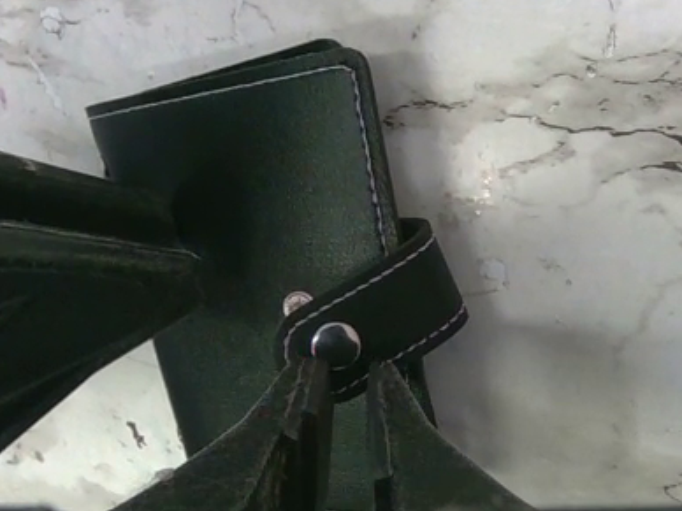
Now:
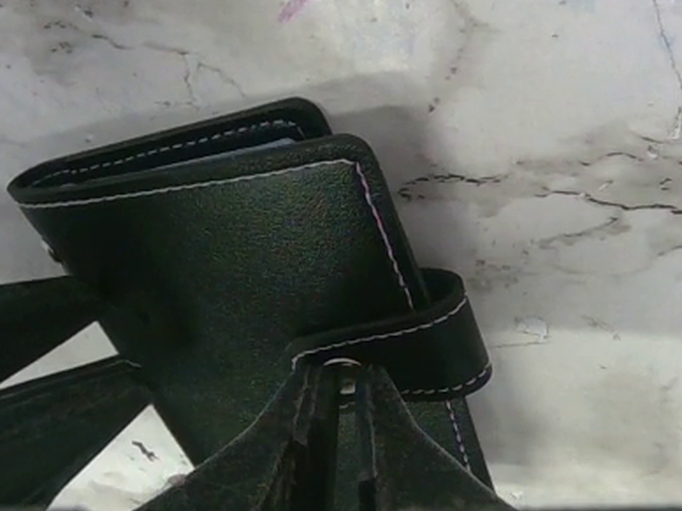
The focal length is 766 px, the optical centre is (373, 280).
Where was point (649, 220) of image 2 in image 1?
[592, 144]
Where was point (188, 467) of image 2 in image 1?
[178, 458]
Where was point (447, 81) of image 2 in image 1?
[427, 9]
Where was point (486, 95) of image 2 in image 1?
[456, 21]
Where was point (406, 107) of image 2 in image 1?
[395, 35]
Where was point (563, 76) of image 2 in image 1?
[517, 0]
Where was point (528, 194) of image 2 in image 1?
[489, 118]
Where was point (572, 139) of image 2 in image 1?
[524, 61]
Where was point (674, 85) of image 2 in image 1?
[604, 4]
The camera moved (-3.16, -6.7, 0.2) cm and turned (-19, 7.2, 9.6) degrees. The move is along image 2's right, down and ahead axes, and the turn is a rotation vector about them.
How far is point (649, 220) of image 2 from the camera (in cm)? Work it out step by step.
Same point in image 1: (592, 144)
Lens distortion: small
Without the rotation = (592, 144) rotated by (19, -7.2, -9.6) degrees = (461, -169)
Shift in y = -169 - 220 = -389 px
Pixels from centre = -169 - 280 = -449 px
Depth = (focal length · move down - pixels from centre · move ahead) / shift = (766 · (-6.7) - (-449) · 0.2) / (-389) = (-5132.2 - (-89.8)) / (-389) = -5042.4 / (-389) = 13.0 cm
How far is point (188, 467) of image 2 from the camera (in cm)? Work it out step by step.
Same point in image 1: (178, 458)
Lens distortion: small
Without the rotation = (178, 458) rotated by (19, -7.2, -9.6) degrees = (90, 242)
Shift in y = 242 - 467 = -225 px
Pixels from centre = 242 - 280 = -38 px
Depth = (focal length · move down - pixels from centre · move ahead) / shift = (766 · (-6.7) - (-38) · 0.2) / (-225) = (-5132.2 - (-7.6)) / (-225) = -5124.6 / (-225) = 22.8 cm
